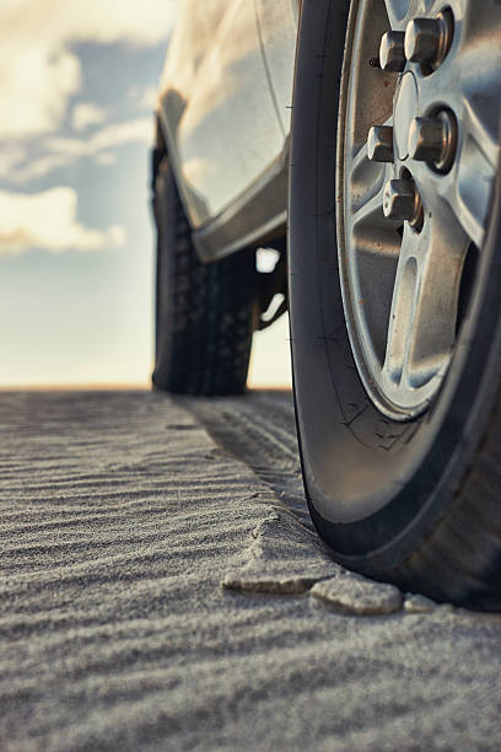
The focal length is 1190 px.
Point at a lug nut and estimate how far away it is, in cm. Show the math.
Position in the image: (434, 140)
Edge pixels: (434, 166), (438, 113)
Apparent size = √((438 - 434)² + (166 - 113)²) = 53 px
True size ≈ 3.6 cm
Distance = focal length × true size / apparent size = 1190 × 3.6 / 53 = 80.8 cm
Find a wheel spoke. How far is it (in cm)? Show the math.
Position in the image: (425, 301)
Edge pixels: (408, 387), (442, 200)
Apparent size = √((442 - 408)² + (387 - 200)²) = 190 px
True size ≈ 13.9 cm
Distance = focal length × true size / apparent size = 1190 × 13.9 / 190 = 87.1 cm
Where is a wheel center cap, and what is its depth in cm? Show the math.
Position in the image: (404, 113)
Edge pixels: (399, 159), (409, 73)
Apparent size = √((409 - 399)² + (159 - 73)²) = 87 px
True size ≈ 6.3 cm
Distance = focal length × true size / apparent size = 1190 × 6.3 / 87 = 86.2 cm
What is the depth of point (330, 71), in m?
0.984
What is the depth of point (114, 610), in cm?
75.6
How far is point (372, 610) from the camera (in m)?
0.745
